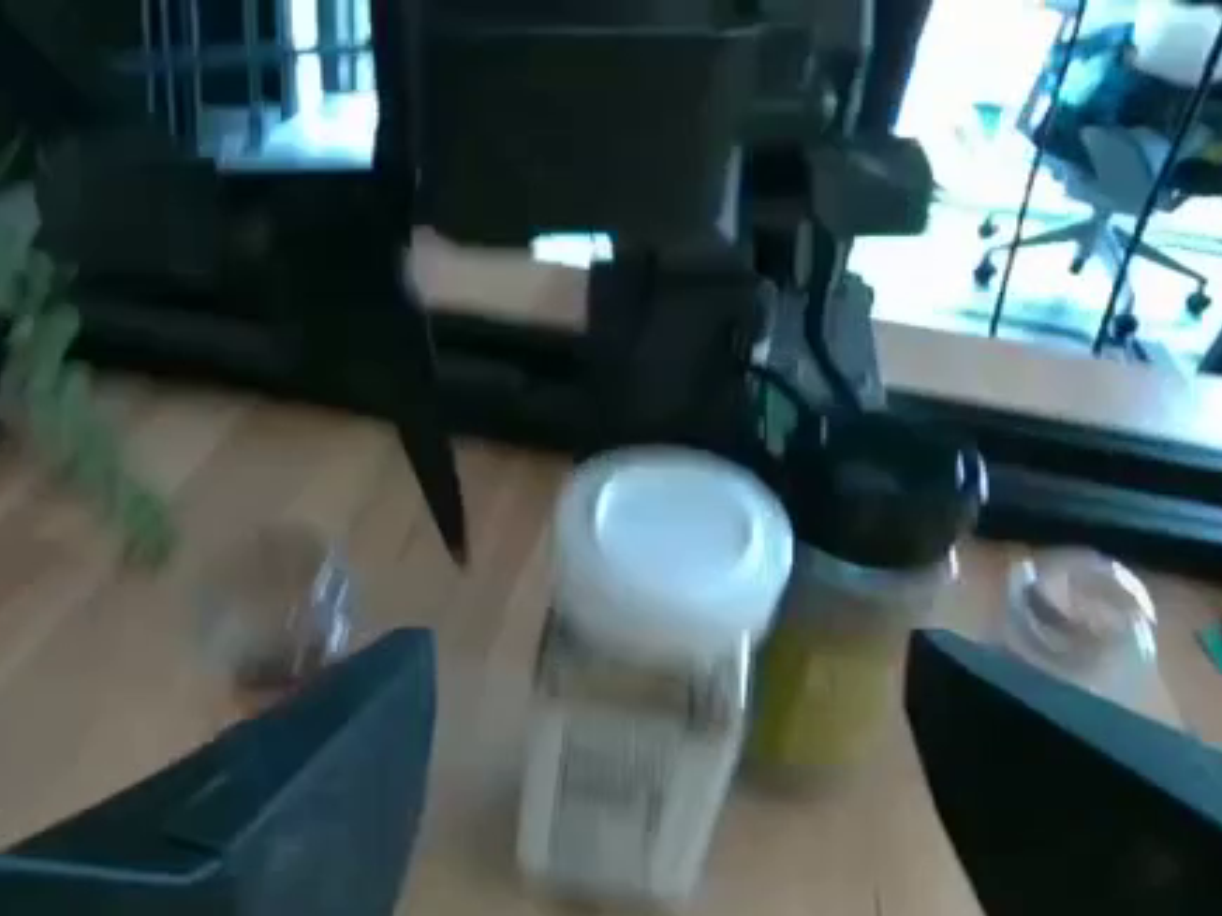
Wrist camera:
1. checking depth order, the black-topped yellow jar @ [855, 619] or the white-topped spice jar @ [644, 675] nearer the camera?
The white-topped spice jar
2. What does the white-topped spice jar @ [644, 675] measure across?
0.041 meters
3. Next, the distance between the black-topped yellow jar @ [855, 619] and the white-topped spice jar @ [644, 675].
0.063 meters
